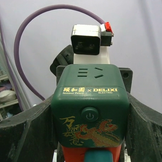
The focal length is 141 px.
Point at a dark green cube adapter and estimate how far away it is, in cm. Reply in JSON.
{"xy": [90, 108], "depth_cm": 9.5}
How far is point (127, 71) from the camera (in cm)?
22.2
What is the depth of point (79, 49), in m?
0.214
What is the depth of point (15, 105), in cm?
211.6
